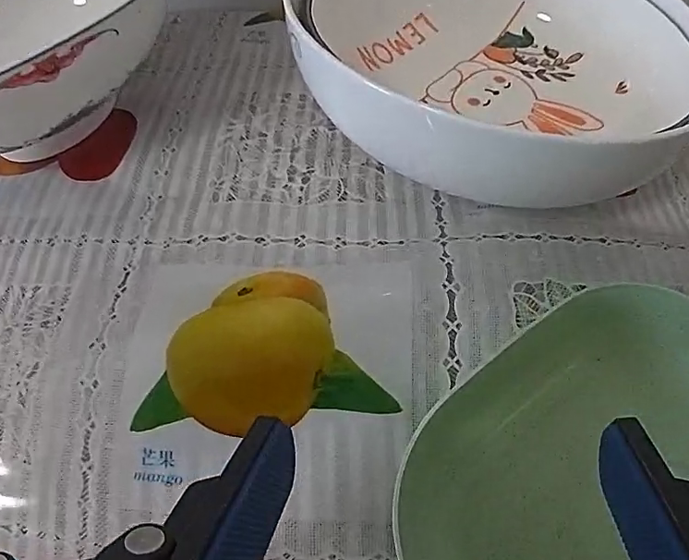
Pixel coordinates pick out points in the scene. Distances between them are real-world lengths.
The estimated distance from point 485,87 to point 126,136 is 17.5 centimetres.
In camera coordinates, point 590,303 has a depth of 17.4 centimetres.
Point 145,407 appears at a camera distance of 17.9 centimetres.
